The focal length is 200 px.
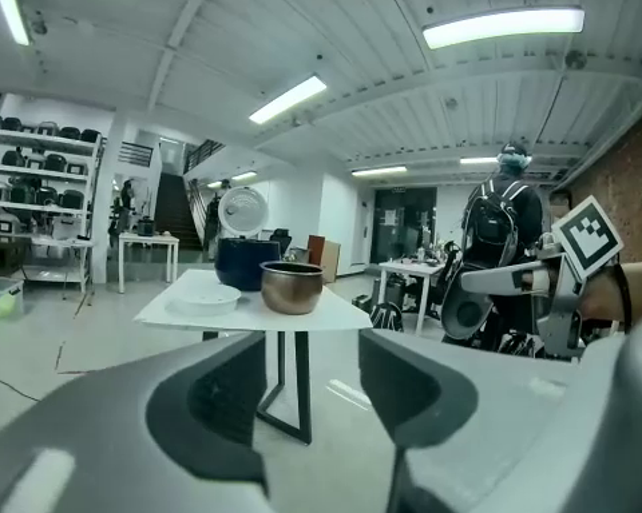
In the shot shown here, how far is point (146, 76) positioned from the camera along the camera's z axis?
1.47 meters

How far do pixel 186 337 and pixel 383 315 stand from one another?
1812 millimetres

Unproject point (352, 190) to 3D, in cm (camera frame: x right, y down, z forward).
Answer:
(80.4, -165.5, 487.0)

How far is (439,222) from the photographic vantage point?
4724 mm

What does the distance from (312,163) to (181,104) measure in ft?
9.31

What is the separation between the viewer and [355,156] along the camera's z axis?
163.35 inches

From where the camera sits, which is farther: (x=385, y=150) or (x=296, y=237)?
(x=296, y=237)

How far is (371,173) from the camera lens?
12.864 ft

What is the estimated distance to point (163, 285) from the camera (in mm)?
2635

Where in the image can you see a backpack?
(498, 222)

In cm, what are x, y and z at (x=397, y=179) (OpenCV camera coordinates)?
(206.4, -200.3, 494.6)

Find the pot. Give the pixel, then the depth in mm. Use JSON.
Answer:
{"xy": [293, 285], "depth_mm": 598}

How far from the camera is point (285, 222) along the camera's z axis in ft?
15.56

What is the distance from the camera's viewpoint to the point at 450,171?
375.5cm

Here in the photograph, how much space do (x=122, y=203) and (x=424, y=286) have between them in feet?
20.50

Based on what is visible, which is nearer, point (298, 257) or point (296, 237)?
point (298, 257)

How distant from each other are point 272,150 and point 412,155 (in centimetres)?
295.3

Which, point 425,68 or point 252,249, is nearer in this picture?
point 252,249

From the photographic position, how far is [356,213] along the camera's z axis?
512.7 cm
